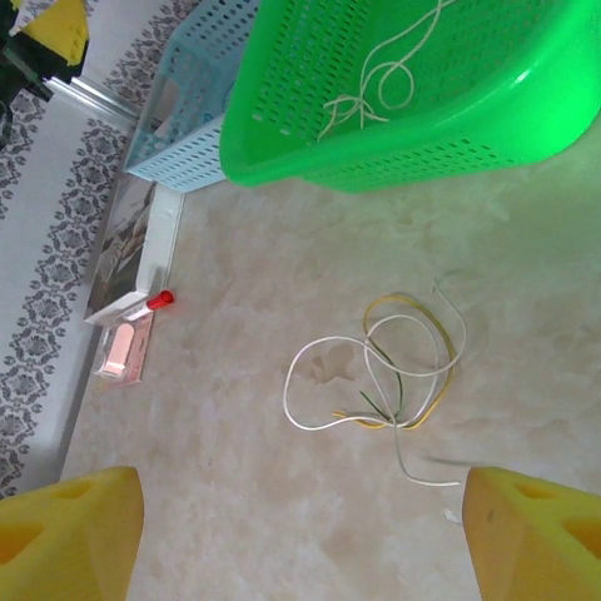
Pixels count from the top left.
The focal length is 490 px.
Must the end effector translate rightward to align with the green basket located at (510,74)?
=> Yes.
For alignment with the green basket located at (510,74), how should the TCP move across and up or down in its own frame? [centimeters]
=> Move the gripper 7.6 centimeters to the right and 7.1 centimeters up.
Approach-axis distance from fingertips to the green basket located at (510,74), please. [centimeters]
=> The green basket located at (510,74): 12.9 centimeters.
